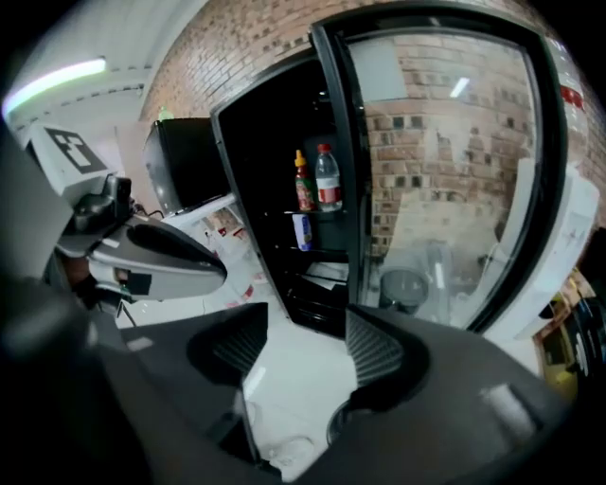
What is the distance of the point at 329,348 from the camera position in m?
0.628

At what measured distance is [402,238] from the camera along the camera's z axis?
0.635 m

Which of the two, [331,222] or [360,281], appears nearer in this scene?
[360,281]

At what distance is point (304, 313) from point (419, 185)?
2.748 ft

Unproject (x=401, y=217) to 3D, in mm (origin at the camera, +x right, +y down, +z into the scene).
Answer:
(455, -102, 593)

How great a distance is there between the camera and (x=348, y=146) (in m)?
0.178

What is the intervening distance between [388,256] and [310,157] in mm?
627

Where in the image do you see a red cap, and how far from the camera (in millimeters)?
(324,148), 327 millimeters

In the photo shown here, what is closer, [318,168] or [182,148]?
[318,168]

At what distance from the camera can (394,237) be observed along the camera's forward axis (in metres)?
0.654

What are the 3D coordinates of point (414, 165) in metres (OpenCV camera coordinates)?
(0.449, -0.301, 0.459)

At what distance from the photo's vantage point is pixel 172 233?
0.366 ft

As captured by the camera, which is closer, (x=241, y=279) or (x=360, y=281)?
(x=360, y=281)

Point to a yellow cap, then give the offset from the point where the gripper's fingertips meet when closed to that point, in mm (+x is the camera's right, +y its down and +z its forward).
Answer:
(300,160), offset (-3, -276, 269)

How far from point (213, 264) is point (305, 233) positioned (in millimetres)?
376

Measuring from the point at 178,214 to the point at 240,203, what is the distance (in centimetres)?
53.2

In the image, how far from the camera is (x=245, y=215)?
44.3 centimetres

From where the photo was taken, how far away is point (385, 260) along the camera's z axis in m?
0.718

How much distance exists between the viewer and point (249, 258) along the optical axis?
825 millimetres
